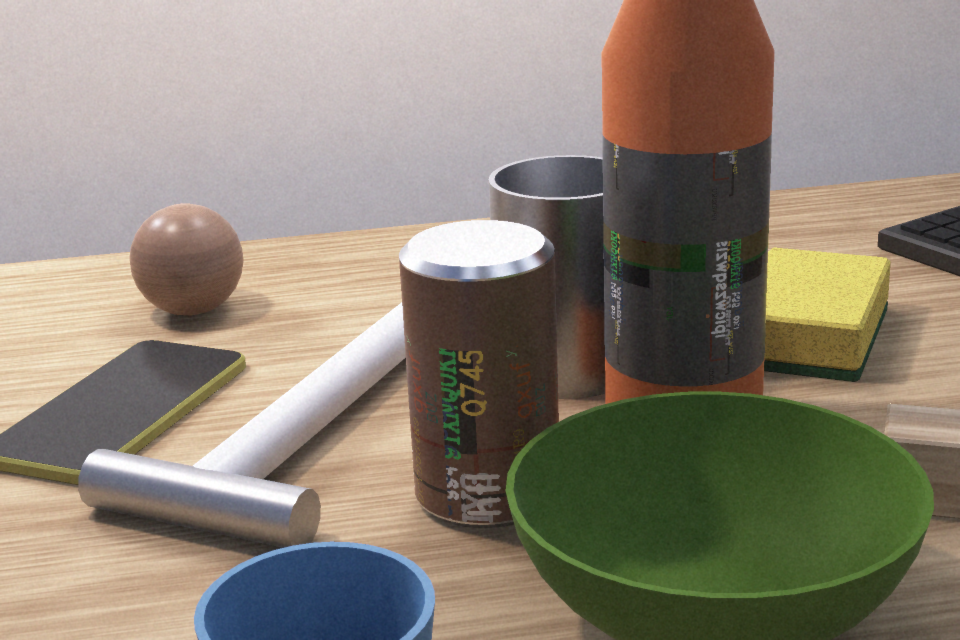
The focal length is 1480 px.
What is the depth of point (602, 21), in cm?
115.0
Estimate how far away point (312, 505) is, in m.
0.640
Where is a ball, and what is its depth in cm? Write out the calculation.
Position in the image: (186, 259)
Edge pixels: (134, 280), (238, 239)
Span in pixels = √((238 − 134)² + (280 − 239)²) = 112 px
Real span ≈ 6.5 cm
Distance from the camera = focal length × real span ÷ span in pixels = 1480 × 6.5 ÷ 112 = 85.9 cm
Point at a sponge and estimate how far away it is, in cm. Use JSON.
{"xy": [823, 312], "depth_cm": 77.4}
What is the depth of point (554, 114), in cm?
117.2
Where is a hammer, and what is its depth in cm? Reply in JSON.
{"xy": [248, 456], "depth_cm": 67.4}
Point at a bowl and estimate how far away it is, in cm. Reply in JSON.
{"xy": [719, 516], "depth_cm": 62.5}
